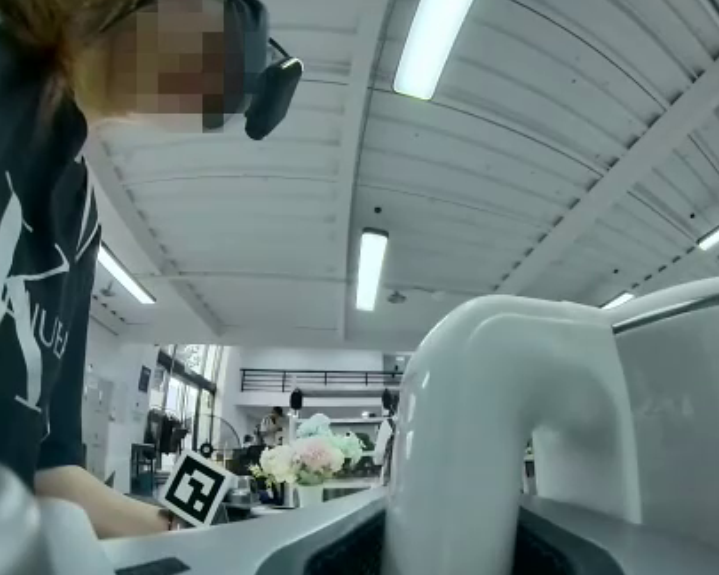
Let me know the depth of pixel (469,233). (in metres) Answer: 2.503 m.
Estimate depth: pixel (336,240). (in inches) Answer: 101.4 in.
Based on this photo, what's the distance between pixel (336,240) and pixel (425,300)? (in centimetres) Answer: 162.4 cm.
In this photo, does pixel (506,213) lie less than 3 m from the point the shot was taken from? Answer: Yes.
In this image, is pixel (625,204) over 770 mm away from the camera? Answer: Yes.
